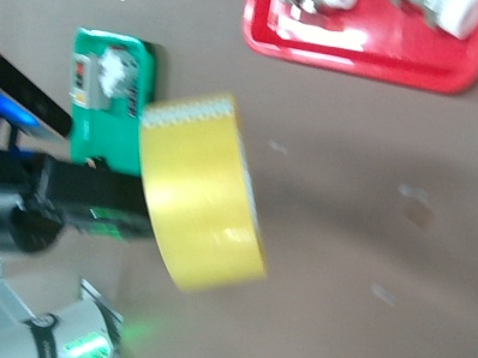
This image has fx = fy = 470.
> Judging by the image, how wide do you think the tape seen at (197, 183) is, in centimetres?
5.5 cm.
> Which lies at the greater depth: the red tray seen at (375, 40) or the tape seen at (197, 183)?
The red tray.
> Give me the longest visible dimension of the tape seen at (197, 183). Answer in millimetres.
109 mm.
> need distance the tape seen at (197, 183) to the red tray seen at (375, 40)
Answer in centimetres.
35.3 cm.
